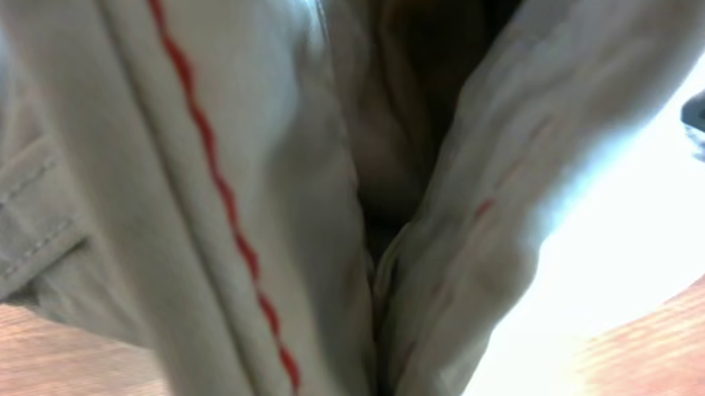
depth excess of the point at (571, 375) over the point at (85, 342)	0.093 meters.
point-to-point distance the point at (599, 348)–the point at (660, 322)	0.067 meters.
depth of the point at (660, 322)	0.418 meters.
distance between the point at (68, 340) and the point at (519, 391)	0.387 meters.
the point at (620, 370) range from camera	0.420 meters.
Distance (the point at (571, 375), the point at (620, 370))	0.053 meters.
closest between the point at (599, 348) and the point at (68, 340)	The point at (68, 340).
